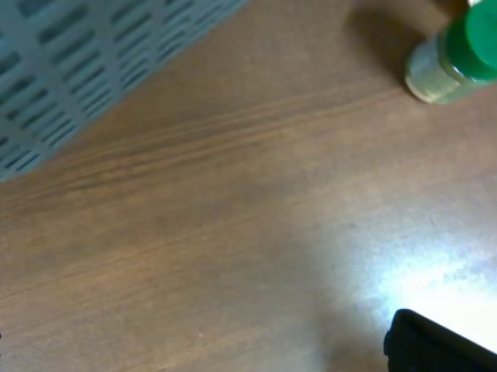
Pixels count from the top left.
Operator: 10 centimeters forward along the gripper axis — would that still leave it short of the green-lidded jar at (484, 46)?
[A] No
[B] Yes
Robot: [B] Yes
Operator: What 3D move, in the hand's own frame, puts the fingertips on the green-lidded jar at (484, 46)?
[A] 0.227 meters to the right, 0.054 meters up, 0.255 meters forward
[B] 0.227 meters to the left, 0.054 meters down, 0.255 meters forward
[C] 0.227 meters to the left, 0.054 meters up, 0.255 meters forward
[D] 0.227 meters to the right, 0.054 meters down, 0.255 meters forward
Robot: [A] 0.227 meters to the right, 0.054 meters up, 0.255 meters forward
